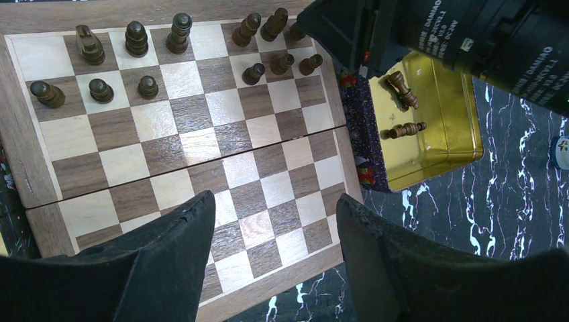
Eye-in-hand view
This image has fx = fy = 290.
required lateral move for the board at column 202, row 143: Left
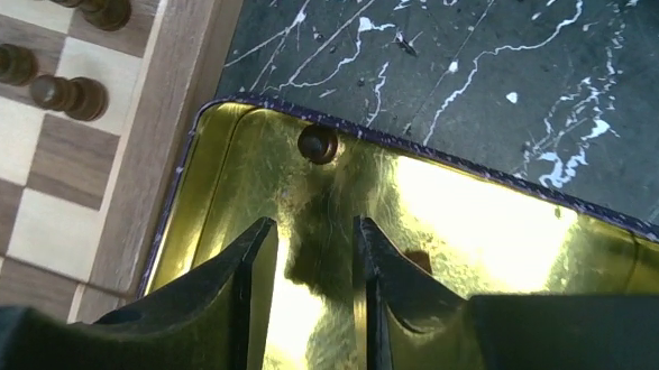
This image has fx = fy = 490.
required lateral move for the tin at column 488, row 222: Right
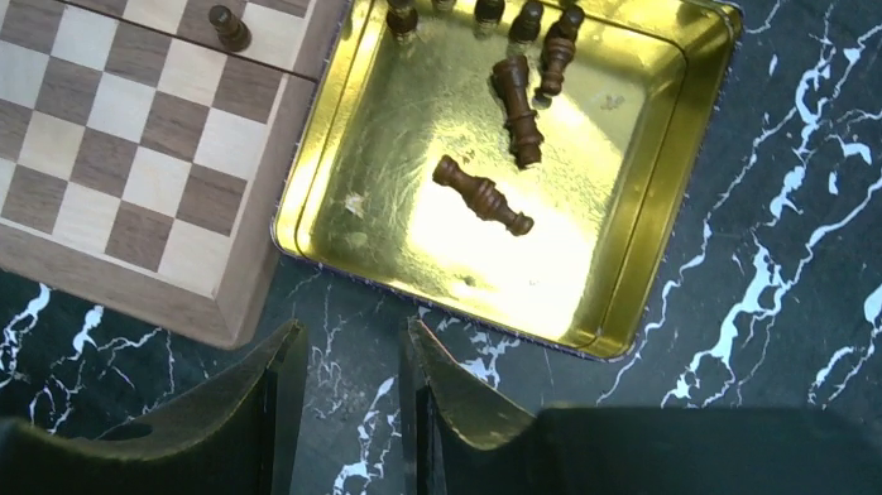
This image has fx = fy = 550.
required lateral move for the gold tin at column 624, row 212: Right
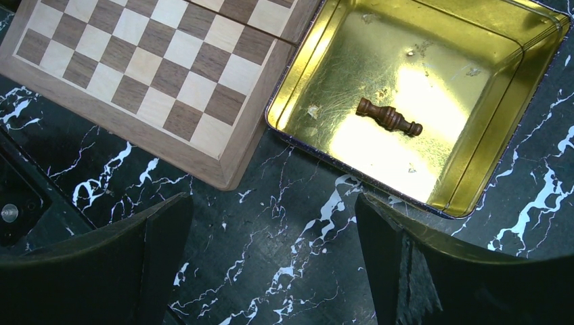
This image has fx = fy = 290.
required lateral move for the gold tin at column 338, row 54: Right
